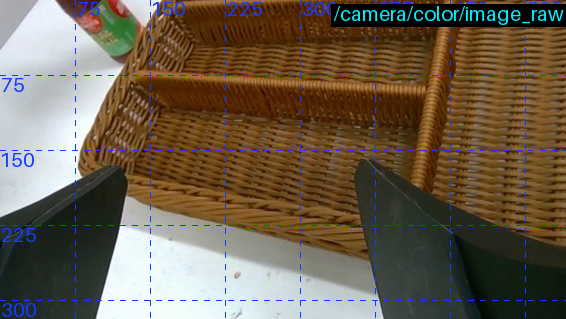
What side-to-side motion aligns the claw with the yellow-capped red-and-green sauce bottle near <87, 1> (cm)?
16.1 to the left
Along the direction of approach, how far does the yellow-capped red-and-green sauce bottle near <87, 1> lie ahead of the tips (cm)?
29.3
